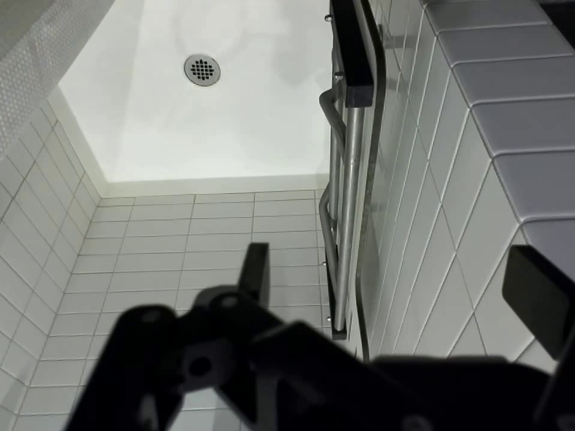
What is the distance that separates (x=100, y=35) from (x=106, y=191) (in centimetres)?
63.4

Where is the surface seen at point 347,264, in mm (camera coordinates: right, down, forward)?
(123, 100, 887)

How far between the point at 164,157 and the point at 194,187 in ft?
0.557

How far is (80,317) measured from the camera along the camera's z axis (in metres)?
1.407

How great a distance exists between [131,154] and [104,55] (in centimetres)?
38.9

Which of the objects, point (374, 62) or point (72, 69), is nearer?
point (374, 62)

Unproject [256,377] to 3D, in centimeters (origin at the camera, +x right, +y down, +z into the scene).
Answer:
(-0.7, 3.6, 9.8)

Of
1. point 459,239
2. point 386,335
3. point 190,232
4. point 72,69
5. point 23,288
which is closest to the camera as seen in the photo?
point 459,239

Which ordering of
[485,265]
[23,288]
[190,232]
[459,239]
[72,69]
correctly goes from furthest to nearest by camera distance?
[190,232] → [72,69] → [23,288] → [459,239] → [485,265]

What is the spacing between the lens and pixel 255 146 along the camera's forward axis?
5.446 ft

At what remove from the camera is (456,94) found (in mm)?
458

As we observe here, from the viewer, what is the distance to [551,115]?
1.344 ft

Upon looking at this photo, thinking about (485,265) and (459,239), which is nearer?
(485,265)

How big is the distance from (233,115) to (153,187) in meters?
0.478

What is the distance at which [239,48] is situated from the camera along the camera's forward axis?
1.388m

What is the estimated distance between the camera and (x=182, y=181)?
1786 millimetres

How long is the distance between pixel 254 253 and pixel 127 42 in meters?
1.433

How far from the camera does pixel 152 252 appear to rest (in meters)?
1.588

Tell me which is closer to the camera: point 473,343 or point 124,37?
point 473,343

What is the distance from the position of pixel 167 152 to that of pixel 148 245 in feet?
1.179

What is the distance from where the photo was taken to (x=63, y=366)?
129.2 centimetres

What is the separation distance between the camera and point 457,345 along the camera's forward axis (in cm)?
46.8

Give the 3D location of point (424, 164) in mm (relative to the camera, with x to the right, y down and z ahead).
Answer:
(178, -66, 561)
